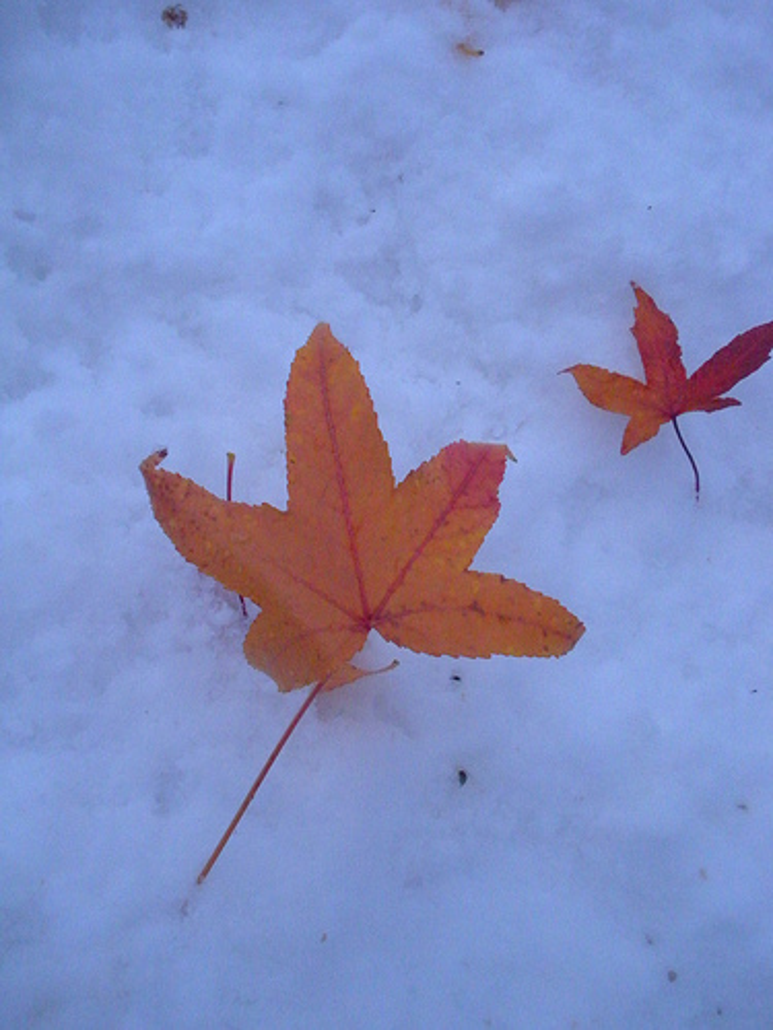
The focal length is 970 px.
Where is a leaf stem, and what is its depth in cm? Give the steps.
Location: (258, 781)
Edges: (196, 882), (326, 678)
Apparent size = √((326 - 196)² + (882 - 678)²) = 242 px
True size ≈ 6.9 cm
Distance = focal length × true size / apparent size = 970 × 6.9 / 242 = 27.7 cm
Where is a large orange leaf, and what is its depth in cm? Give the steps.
Location: (359, 540)
Edges: (153, 454), (574, 639)
Apparent size = √((574 - 153)² + (639 - 454)²) = 460 px
True size ≈ 12.8 cm
Distance = focal length × true size / apparent size = 970 × 12.8 / 460 = 27.0 cm
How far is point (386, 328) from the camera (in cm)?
33.3
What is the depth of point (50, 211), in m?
0.328
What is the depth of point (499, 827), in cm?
29.9
